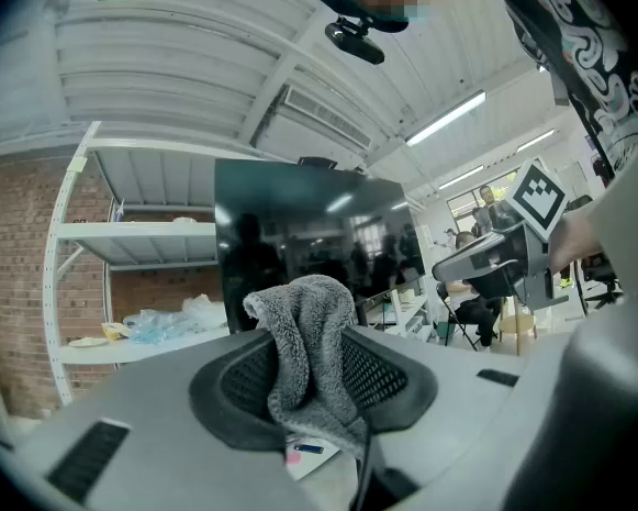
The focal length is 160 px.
Which has more distance from the camera: the dark TV screen at pixel <306, 242> or the point at <242, 310>?
Answer: The dark TV screen at pixel <306, 242>.
Given the point at <170, 182> and the grey fluffy cloth at pixel <310, 346>, return the one farther from the camera.
Answer: The point at <170, 182>.
Which one is more distant from the lens: the point at <328, 256> or the point at <248, 189>?
Answer: The point at <328, 256>.
From where this photo was taken, how far away is the point at <351, 204> (mm)? Spell it out.
Answer: Eight hundred forty-seven millimetres.
